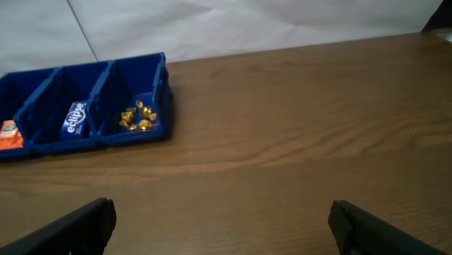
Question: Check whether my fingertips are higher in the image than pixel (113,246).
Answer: Yes.

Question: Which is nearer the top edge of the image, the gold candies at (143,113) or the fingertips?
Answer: The gold candies at (143,113) is closer to the top edge than the fingertips.

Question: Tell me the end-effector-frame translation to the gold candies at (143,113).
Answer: Move the gripper 150 mm left, 96 mm down and 300 mm forward.

